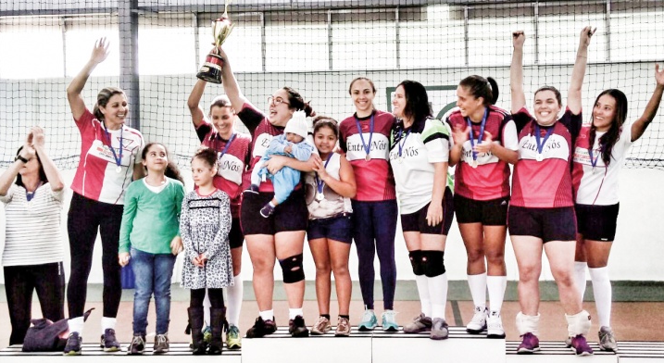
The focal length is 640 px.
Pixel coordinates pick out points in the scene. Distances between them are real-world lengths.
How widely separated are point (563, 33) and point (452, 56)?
125 centimetres

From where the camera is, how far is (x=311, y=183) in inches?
141

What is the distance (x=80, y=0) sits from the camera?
300 inches

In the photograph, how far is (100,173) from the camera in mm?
3620

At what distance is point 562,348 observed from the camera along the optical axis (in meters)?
3.42

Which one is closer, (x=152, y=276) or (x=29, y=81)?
(x=152, y=276)

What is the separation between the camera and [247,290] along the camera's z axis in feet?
25.2

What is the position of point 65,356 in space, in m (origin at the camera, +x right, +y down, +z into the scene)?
(-1.46, 0.96, 3.54)

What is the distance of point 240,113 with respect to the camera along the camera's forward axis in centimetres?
371

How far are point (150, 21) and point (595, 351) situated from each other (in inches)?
243

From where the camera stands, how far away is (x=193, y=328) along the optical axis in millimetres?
3491

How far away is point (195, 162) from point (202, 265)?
557mm

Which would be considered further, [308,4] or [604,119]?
[308,4]

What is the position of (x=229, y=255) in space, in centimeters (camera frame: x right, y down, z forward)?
(-55, 40, 347)

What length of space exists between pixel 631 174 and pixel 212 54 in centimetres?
576

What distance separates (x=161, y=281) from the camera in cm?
343

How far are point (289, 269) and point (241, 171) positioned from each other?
683 mm

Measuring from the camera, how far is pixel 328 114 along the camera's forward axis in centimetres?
767

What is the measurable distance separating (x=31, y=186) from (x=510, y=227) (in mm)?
2816

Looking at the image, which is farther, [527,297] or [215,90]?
[215,90]

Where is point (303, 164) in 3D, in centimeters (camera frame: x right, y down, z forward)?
(-15, -9, 343)
